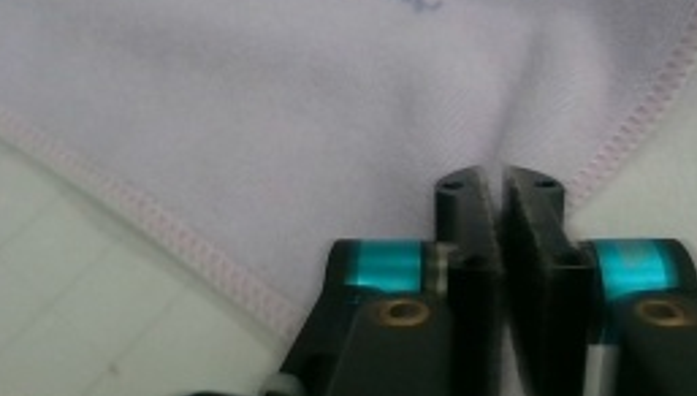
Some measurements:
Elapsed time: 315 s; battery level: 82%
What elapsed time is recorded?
The recorded elapsed time is 315 s.
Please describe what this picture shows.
The picture shows a black gripper with shiny teal parts positioned over a pale greyish-purple cloth with pinkish stitched edges, which lies on a light surface marked with faint lines.
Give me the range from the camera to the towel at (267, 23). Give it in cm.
12.9 cm
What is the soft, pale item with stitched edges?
It is a piece of cloth, possibly a towel.
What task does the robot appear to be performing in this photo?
Manipulating a cloth
